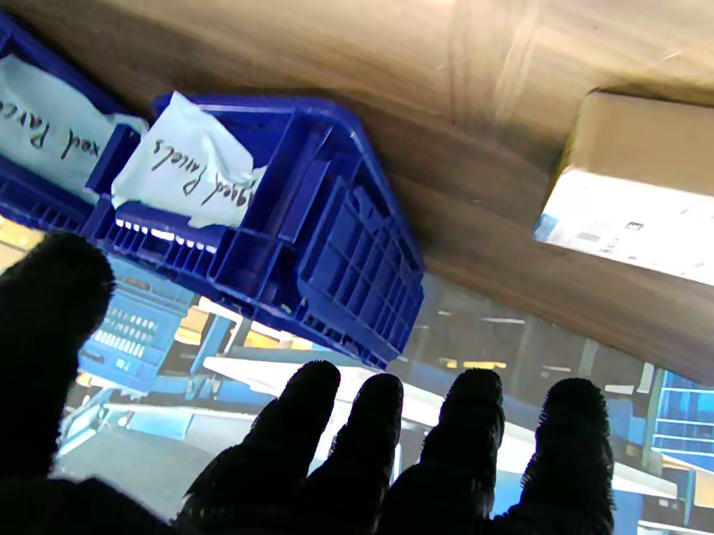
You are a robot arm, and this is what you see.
**Question:** Please compare point x=194, y=308 and point x=1, y=336 and say which is nearer to the camera. Answer in a sentence.
**Answer:** The closer one is point x=1, y=336.

**Question:** Which sits in front relative to the camera, point x=88, y=316 or point x=282, y=268? Answer in a sentence.
**Answer:** The nearer one is point x=88, y=316.

**Question:** How much distance separates the camera from point x=536, y=34? Tell me briefly.
**Answer:** About 18.3 cm from the camera.

**Question:** What's the depth to point x=165, y=495? Tell me briefly.
**Answer:** Maybe 44.7 cm.

**Question:** Depth estimate for point x=557, y=305, please. Tell me briefly.
**Answer:** Roughly 50.0 cm from the viewpoint.

